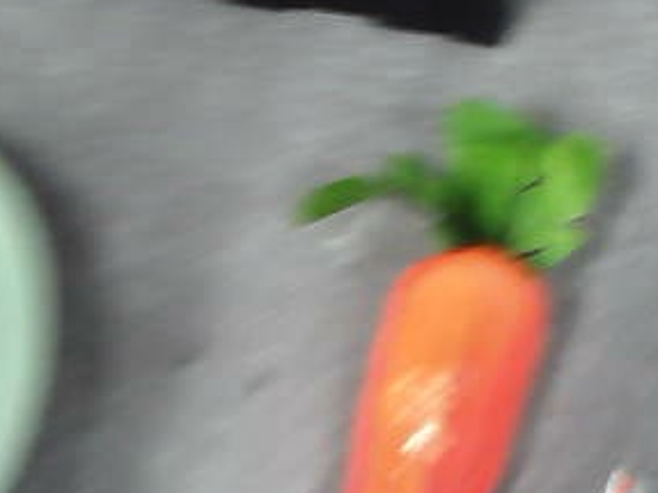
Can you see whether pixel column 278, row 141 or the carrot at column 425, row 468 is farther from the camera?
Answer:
pixel column 278, row 141
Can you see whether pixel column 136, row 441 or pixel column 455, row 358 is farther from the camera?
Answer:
pixel column 136, row 441
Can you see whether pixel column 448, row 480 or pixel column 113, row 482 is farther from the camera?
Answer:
pixel column 113, row 482
